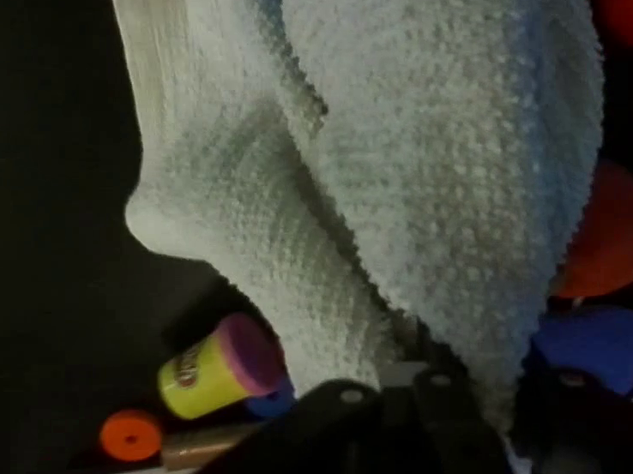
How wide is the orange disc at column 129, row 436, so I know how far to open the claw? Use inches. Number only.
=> 1.6
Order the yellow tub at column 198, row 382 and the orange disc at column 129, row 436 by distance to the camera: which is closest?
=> yellow tub
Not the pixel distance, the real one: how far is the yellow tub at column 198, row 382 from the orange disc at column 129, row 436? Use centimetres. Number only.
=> 9.2
